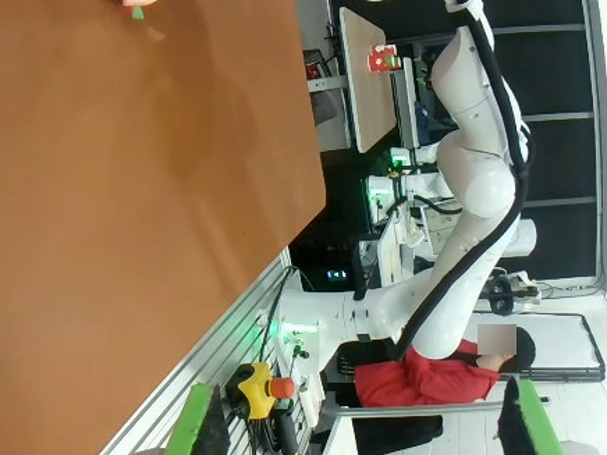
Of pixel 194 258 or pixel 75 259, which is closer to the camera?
pixel 75 259

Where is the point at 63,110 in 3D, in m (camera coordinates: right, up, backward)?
(-0.221, 0.108, -0.420)

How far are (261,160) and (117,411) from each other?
1.719 feet

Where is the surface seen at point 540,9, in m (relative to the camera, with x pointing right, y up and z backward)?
(1.719, 1.662, -3.229)

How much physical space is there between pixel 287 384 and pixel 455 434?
7.406ft

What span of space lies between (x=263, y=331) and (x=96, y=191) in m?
0.59

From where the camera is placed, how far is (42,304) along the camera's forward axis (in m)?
0.38

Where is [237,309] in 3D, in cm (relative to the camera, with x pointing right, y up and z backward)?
(-12.0, -14.5, -89.0)

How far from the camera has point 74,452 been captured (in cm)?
38.1

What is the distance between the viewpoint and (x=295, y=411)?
110.3 centimetres

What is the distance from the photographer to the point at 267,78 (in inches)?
36.62

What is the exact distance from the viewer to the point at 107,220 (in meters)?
0.47

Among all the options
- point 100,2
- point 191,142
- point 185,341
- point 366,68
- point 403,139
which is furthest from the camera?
point 403,139

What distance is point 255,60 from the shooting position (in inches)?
34.37

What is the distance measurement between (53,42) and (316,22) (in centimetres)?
264.7

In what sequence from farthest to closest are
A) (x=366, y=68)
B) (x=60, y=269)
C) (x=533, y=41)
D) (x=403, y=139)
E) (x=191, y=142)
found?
(x=533, y=41), (x=403, y=139), (x=366, y=68), (x=191, y=142), (x=60, y=269)

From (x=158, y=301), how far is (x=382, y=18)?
3.54 meters

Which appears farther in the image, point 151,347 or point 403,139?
point 403,139

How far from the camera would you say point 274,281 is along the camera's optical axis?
106.0cm

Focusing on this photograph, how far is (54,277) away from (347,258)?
2242 millimetres

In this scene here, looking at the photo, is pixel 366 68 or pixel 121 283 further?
pixel 366 68

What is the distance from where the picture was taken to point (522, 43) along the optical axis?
11.024ft

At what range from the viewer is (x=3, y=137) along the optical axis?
1.145 feet
